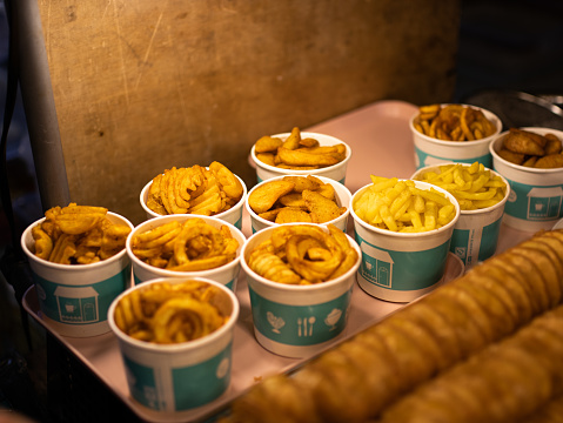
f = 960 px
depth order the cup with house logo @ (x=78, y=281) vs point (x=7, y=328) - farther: Point (x=7, y=328)
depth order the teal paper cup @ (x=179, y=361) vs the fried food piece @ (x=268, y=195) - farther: The fried food piece
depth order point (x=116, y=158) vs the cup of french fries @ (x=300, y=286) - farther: Point (x=116, y=158)
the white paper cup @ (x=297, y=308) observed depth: 75 centimetres
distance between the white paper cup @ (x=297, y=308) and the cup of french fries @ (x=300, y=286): 2 centimetres
